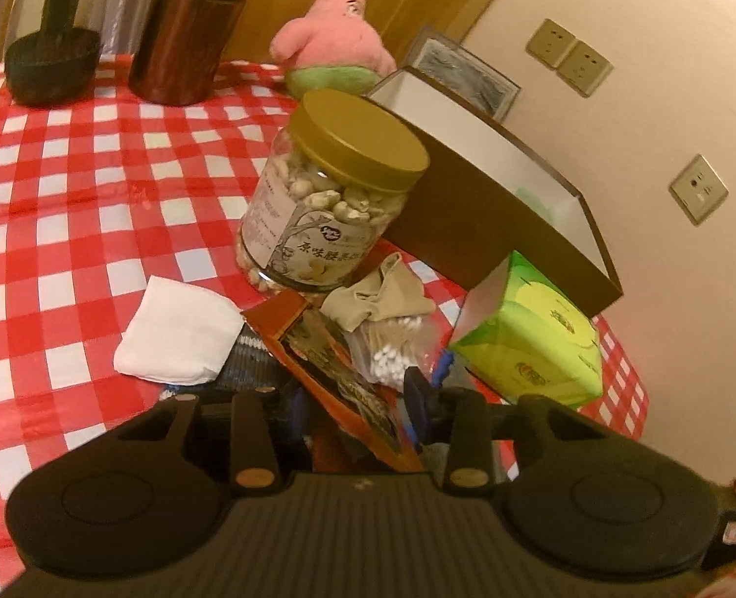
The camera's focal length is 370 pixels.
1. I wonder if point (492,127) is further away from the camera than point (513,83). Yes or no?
No
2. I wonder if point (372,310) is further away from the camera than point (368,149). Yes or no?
Yes
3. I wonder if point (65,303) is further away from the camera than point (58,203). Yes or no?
No
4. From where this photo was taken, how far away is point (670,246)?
449 mm
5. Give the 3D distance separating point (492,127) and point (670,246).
363 mm
